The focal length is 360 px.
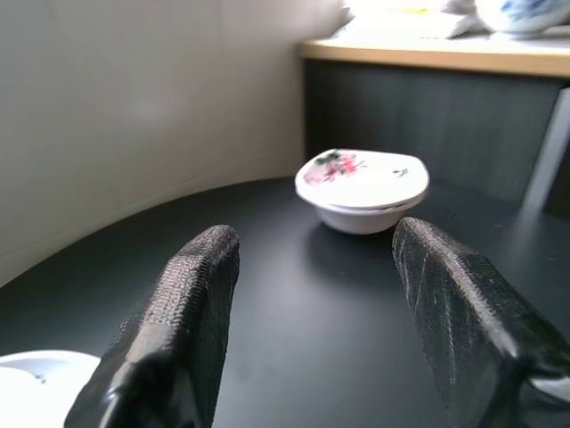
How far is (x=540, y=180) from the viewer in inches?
16.70

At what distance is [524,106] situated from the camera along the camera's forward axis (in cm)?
40.6

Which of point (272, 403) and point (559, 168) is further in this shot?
point (559, 168)

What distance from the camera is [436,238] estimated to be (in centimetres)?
8.3

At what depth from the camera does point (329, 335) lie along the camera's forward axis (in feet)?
0.90

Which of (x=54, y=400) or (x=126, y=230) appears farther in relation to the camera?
(x=126, y=230)

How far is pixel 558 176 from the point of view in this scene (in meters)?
0.41

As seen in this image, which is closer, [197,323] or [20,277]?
[197,323]

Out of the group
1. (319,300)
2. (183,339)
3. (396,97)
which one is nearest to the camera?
(183,339)

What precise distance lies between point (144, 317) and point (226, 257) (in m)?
0.03

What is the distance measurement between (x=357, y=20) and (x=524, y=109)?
319 mm

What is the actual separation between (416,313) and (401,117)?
0.47m

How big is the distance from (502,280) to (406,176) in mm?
349

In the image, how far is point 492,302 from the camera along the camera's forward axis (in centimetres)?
6.2

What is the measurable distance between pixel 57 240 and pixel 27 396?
0.766 ft

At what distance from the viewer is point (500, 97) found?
1.371 feet

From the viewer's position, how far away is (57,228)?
0.40 meters

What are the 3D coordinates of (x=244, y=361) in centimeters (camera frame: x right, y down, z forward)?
(-3.0, 10.8, 25.7)

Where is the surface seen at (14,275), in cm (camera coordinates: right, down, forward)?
(-29.0, 6.9, 38.3)

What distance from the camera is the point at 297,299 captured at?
0.31 meters

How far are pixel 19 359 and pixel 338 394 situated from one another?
22.0 cm

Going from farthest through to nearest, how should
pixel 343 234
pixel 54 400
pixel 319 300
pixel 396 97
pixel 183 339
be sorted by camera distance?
pixel 396 97 > pixel 343 234 > pixel 319 300 > pixel 54 400 > pixel 183 339

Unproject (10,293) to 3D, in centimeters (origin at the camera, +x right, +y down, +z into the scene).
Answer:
(-26.5, 8.0, 34.5)
